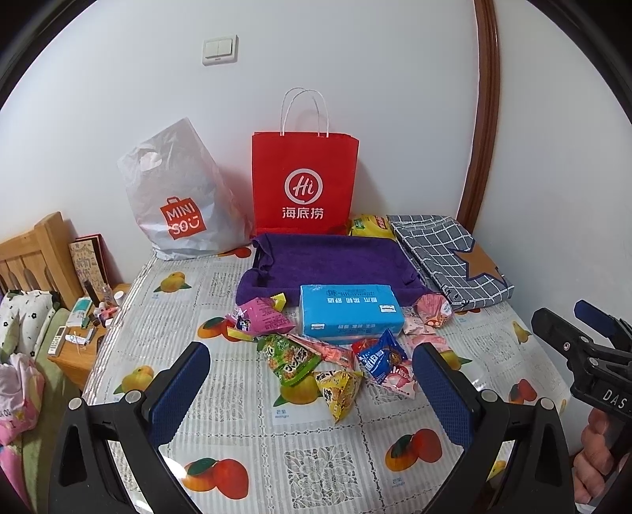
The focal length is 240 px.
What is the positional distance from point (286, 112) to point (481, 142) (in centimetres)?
61.0

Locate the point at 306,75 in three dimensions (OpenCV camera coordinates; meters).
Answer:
(-0.013, -0.494, 0.453)

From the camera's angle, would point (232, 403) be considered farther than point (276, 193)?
No

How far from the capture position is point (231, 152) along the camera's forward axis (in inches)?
21.47

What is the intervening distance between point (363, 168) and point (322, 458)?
0.66m

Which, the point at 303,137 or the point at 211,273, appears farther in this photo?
the point at 211,273

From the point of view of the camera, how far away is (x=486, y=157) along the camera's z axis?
1.865 ft

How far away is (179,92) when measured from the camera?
41.7 centimetres

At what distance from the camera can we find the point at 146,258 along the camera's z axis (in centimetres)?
67.2

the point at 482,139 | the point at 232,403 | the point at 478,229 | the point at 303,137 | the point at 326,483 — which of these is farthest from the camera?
the point at 478,229

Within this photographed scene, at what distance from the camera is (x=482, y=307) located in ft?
1.46

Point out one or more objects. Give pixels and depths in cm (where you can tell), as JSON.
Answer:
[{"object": "red paper bag", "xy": [304, 182], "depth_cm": 50.7}, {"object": "yellow triangular packet", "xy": [340, 391], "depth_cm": 26.0}, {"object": "fruit-print tablecloth", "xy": [245, 447], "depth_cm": 22.7}, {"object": "green packet", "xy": [290, 358], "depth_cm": 30.5}, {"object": "bedside table", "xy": [74, 356]}, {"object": "blue tissue pack", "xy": [350, 314], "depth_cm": 34.5}]

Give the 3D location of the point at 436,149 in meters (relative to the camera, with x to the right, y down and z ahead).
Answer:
(0.384, -0.385, 0.602)

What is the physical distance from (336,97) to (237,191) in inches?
14.33

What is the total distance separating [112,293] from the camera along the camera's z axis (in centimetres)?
58.3

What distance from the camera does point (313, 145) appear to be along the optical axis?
45.6 cm

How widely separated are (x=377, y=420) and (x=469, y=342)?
0.24 metres

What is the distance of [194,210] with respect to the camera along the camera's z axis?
0.46 m
